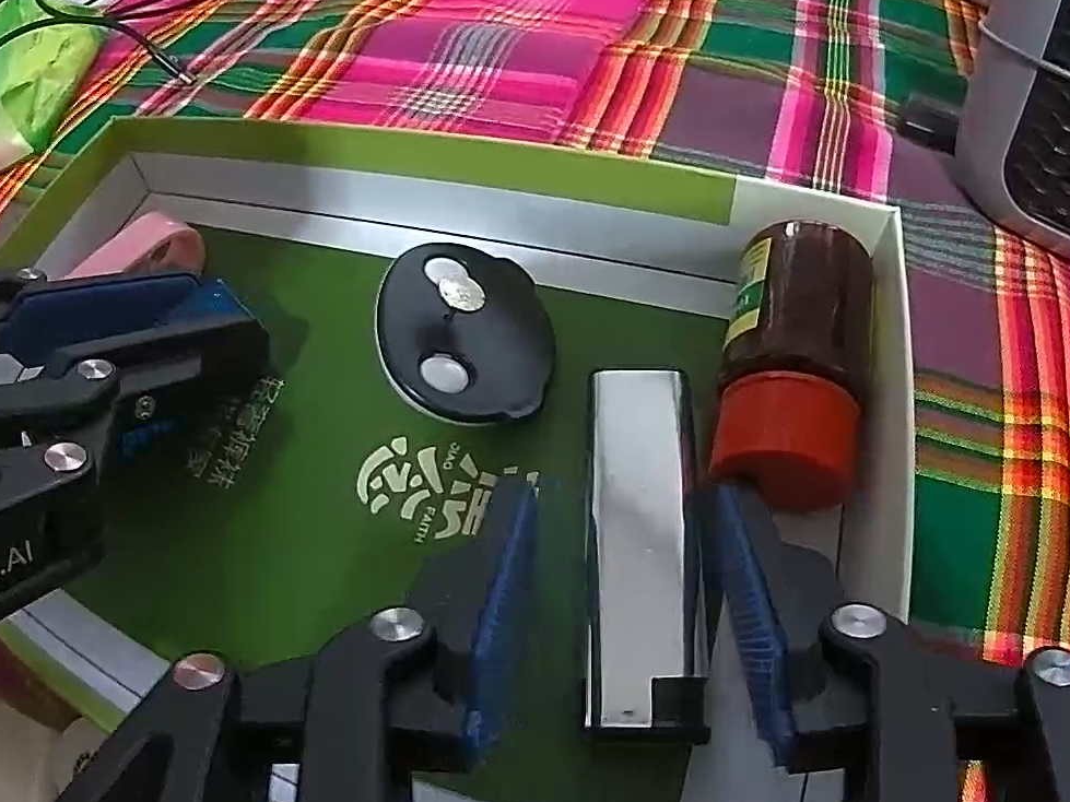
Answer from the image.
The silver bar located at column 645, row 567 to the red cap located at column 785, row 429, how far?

Straight line: 0.035 meters.

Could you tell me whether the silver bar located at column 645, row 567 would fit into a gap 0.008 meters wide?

nope

